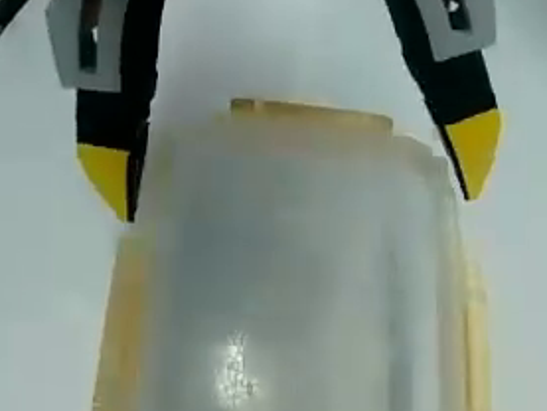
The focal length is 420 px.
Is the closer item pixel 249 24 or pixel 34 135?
pixel 34 135

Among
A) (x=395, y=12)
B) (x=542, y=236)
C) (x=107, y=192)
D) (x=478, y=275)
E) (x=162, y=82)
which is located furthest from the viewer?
(x=162, y=82)

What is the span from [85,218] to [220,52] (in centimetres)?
15.3

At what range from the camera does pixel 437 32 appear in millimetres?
105

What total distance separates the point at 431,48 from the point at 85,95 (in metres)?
0.106

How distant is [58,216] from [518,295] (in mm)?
264

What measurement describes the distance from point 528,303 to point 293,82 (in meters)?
0.201

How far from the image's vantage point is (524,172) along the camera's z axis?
0.256 m

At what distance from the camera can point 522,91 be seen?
1.010ft

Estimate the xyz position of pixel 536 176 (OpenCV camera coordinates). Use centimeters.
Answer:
(18.4, -3.2, 25.6)

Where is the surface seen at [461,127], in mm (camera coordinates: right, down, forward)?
(59, -28, 124)

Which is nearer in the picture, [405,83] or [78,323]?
[78,323]

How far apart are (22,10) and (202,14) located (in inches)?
7.70

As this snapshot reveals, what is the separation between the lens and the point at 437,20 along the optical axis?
0.336ft

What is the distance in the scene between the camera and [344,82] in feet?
0.911

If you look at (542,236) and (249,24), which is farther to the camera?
(249,24)

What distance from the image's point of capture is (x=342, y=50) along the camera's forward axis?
29.8cm

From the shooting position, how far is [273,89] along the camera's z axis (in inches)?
10.55

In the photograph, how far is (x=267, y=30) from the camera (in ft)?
1.003

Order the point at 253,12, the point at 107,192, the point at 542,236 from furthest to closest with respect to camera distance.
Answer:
the point at 253,12
the point at 542,236
the point at 107,192

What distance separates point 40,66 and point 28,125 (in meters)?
0.068

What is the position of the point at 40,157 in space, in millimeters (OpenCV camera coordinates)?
(-144, -39, 233)

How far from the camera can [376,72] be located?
0.945ft
